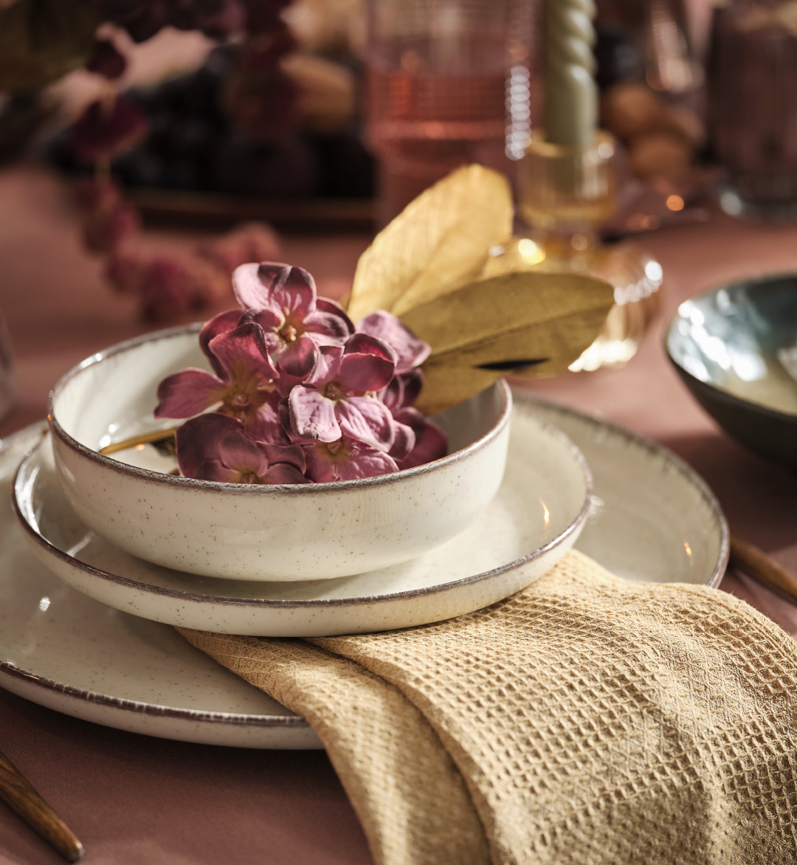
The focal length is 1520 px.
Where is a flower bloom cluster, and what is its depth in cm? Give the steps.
Position in the image: (300, 389)
Edges: (162, 381), (417, 397)
Apparent span = sqrt((417 - 162)**2 + (397 - 381)**2) = 256 px
True span ~ 8.9 cm
Depth = focal length * true span / apparent span = 1520 * 8.9 / 256 = 52.8 cm
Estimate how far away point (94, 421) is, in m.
0.60
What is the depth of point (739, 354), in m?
0.75
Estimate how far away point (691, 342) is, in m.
0.73
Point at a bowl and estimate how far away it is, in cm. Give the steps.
Position in the image: (250, 508)
Edges: (56, 452), (478, 511)
Apparent span = sqrt((478 - 56)**2 + (511 - 452)**2) = 426 px
True span ~ 14.7 cm
Depth = focal length * true span / apparent span = 1520 * 14.7 / 426 = 52.5 cm
